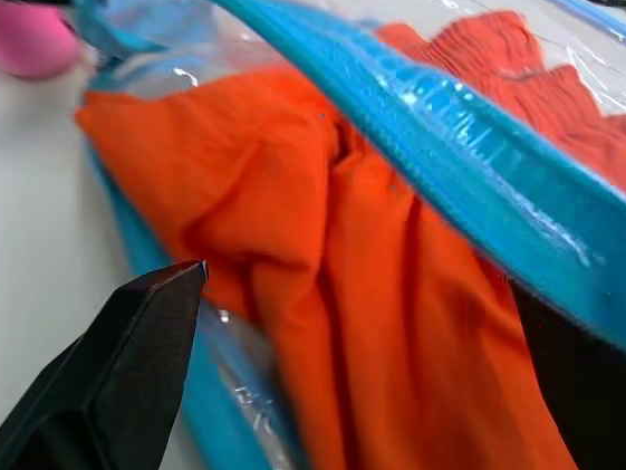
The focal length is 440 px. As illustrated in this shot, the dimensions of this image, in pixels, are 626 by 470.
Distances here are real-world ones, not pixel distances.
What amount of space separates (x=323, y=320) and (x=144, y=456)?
49 millimetres

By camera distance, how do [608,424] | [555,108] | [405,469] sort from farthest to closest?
[555,108] > [405,469] > [608,424]

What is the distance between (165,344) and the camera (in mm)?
77

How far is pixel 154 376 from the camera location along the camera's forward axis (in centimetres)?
7.2

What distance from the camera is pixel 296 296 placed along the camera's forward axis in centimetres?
10.4

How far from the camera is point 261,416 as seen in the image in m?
0.109

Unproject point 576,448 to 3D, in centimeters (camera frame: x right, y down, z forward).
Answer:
(4.3, 3.5, 7.1)

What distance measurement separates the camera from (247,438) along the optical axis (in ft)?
0.343

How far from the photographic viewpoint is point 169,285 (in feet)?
0.259

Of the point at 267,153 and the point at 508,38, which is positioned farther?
the point at 508,38

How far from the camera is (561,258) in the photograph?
0.069 metres

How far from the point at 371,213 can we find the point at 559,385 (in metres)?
0.062

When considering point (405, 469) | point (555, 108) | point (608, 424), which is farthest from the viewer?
point (555, 108)

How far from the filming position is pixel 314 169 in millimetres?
116

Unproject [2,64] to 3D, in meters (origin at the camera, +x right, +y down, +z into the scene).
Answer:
(-0.143, -0.079, 0.204)

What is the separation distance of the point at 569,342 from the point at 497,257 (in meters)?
0.018

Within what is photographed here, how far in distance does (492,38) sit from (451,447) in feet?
0.628

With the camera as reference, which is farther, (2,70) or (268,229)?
(2,70)

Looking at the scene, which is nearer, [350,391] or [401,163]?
[401,163]

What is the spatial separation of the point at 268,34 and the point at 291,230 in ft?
0.148

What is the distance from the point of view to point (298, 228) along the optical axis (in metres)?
0.108

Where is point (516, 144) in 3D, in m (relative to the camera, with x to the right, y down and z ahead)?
(0.034, -0.015, 0.074)

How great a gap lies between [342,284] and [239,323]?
28 mm
